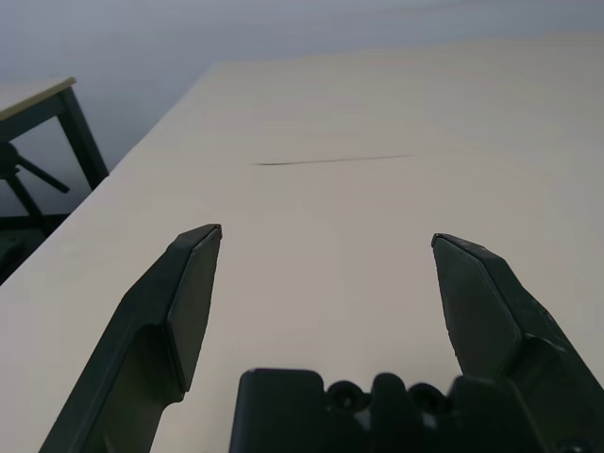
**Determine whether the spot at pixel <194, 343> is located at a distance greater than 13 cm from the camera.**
No.

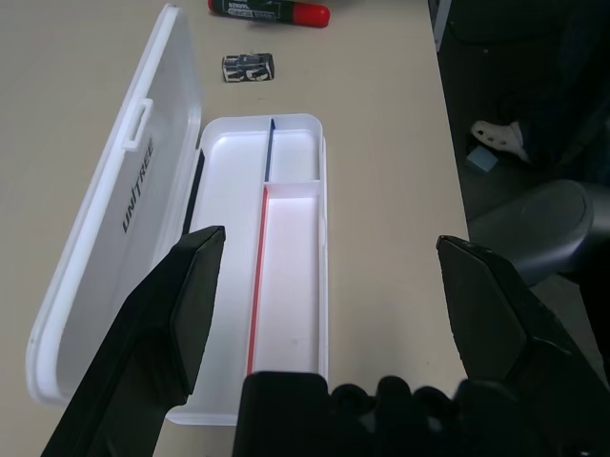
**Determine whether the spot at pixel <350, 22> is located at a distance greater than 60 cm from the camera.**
No.

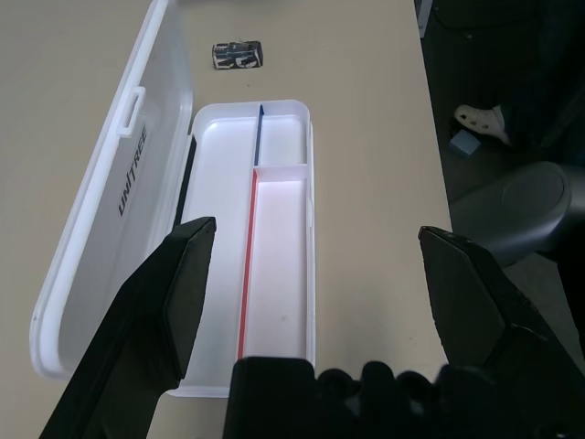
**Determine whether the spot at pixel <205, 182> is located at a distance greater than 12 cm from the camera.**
Yes.

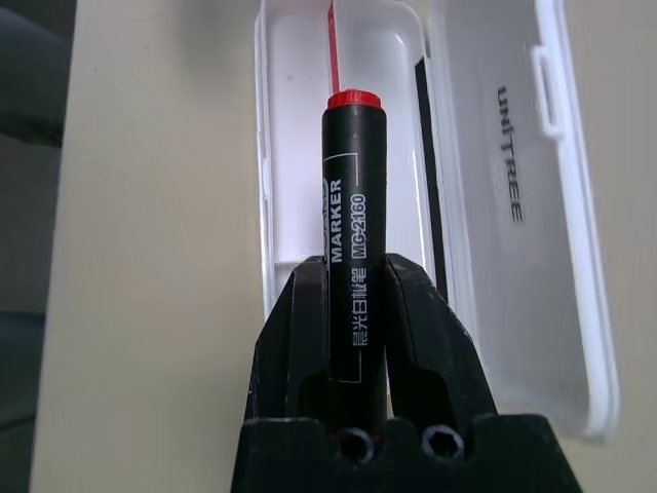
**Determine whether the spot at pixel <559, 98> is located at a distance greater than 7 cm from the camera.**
Yes.

